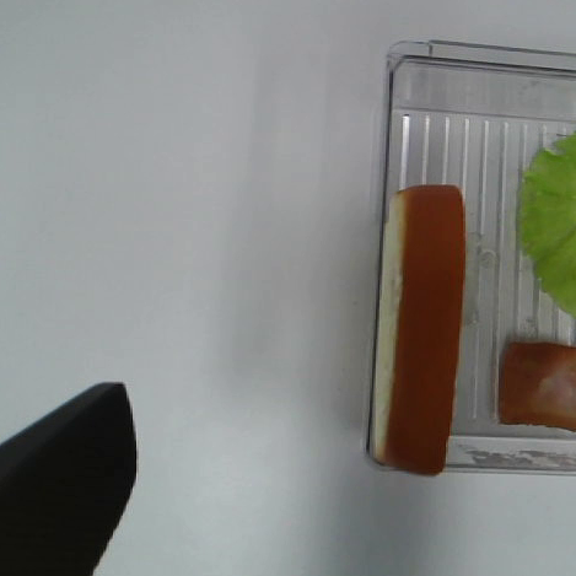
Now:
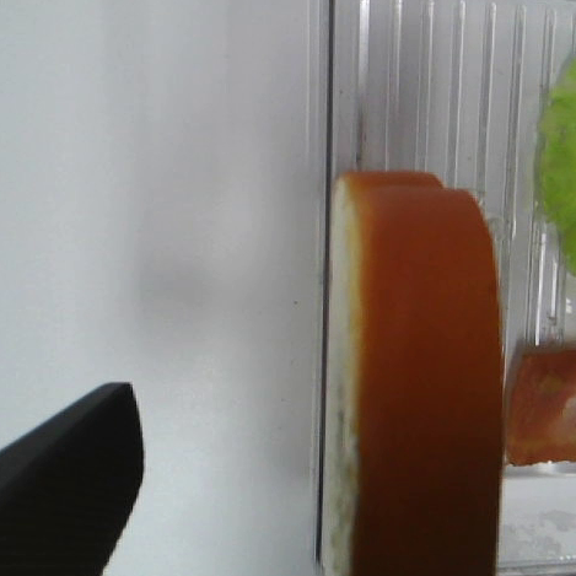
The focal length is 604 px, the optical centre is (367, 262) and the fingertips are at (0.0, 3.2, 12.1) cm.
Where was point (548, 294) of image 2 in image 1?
[526, 304]
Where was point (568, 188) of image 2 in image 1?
[537, 232]
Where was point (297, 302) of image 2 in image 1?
[356, 303]
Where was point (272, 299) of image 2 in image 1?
[338, 301]
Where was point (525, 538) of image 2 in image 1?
[507, 457]
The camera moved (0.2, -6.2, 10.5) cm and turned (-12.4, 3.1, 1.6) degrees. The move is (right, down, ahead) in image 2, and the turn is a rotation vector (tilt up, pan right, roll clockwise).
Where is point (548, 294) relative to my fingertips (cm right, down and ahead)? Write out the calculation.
In image 1: (526, 304)
Lens distortion: small
Corrected for the turn = (526, 304) rotated by (12.4, -3.1, -1.6) degrees = (492, 169)
Shift in y = 169 - 294 = -125 px
Pixels from centre = 169 - 262 = -93 px
Depth = (focal length * move down - pixels from centre * move ahead) / shift = (604 * (-6.2) - (-93) * 10.5) / (-125) = (-3744.8 - (-976.5)) / (-125) = -2768.3 / (-125) = 22.1 cm
Right of the camera = (x - centre x) * depth / focal length = (548 - 367) * 22.1 / 604 = 6.6 cm
Down from the camera = (y - centre y) * depth / focal length = (294 - 262) * 22.1 / 604 = 1.2 cm
Offset = (right, down, depth) - fingertips = (6.6, 1.2, 22.1) - (0.0, 3.2, 12.1) = (6.6, -2.0, 10.0) cm
Would closing now pinch that exact spot? no
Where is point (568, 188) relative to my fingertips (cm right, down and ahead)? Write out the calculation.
In image 1: (537, 232)
Lens distortion: small
Corrected for the turn = (537, 232) rotated by (12.4, -3.1, -1.6) degrees = (505, 94)
Shift in y = 94 - 188 = -94 px
Pixels from centre = 94 - 262 = -168 px
Depth = (focal length * move down - pixels from centre * move ahead) / shift = (604 * (-6.2) - (-168) * 10.5) / (-94) = (-3744.8 - (-1764)) / (-94) = -1980.8 / (-94) = 21.1 cm
Right of the camera = (x - centre x) * depth / focal length = (568 - 367) * 21.1 / 604 = 7.0 cm
Down from the camera = (y - centre y) * depth / focal length = (188 - 262) * 21.1 / 604 = -2.6 cm
Offset = (right, down, depth) - fingertips = (7.0, -2.6, 21.1) - (0.0, 3.2, 12.1) = (7.0, -5.8, 9.0) cm
Would closing now pinch that exact spot? no
